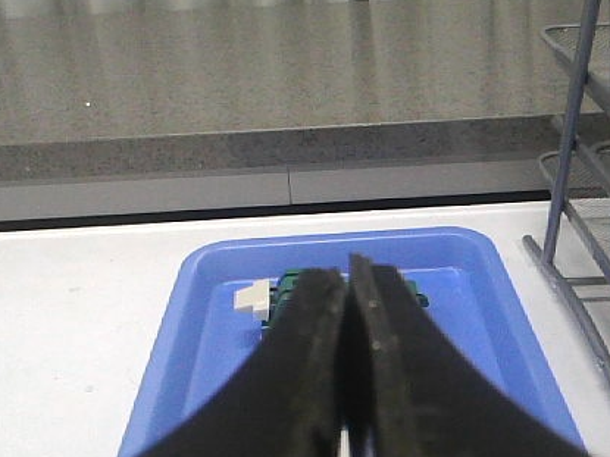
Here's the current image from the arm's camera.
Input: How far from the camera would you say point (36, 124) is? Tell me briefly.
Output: Close to 769 millimetres.
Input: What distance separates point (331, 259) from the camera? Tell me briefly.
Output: Maybe 634 millimetres.
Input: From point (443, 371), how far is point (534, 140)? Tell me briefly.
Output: Best guess: 658 millimetres.
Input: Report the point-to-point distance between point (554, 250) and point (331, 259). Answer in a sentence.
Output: They're about 189 millimetres apart.
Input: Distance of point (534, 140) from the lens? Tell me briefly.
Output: Maybe 700 millimetres.
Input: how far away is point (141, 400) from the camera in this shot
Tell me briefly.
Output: Looks like 481 millimetres.
